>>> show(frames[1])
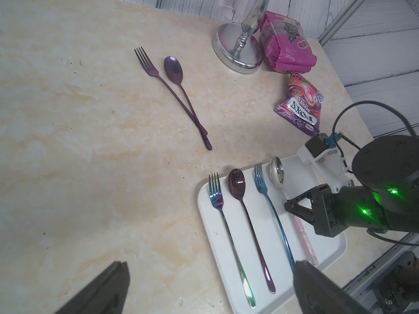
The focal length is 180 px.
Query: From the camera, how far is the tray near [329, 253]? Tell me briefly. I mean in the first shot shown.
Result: Around 35.5 centimetres.
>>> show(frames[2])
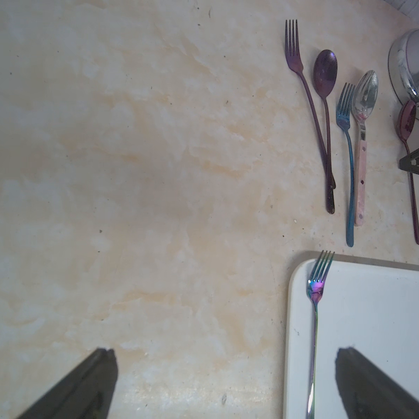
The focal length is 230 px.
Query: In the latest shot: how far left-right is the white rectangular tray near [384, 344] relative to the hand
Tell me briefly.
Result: Should be 21.9 centimetres to the right.
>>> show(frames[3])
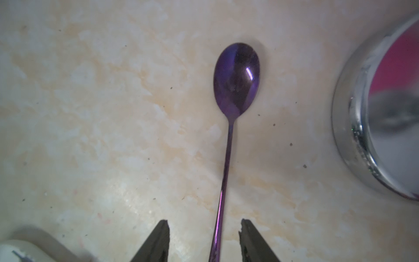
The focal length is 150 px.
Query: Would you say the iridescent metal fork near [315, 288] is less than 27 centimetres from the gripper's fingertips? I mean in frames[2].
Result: Yes.
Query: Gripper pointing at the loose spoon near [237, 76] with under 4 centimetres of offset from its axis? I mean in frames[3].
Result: No.
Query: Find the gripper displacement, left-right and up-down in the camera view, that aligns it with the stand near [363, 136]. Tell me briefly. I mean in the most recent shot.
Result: The offset is 11.3 centimetres to the right and 3.7 centimetres up.
